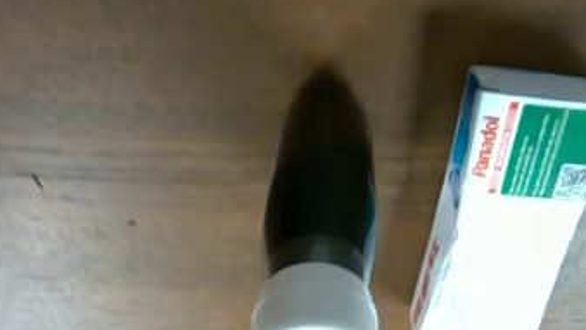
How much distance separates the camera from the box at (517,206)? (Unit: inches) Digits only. 7.5
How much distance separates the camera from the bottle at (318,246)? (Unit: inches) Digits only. 5.5
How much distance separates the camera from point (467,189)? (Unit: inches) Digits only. 7.5
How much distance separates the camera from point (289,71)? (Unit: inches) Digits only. 8.2
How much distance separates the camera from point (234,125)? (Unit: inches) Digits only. 8.6
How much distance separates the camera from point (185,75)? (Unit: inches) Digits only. 8.3
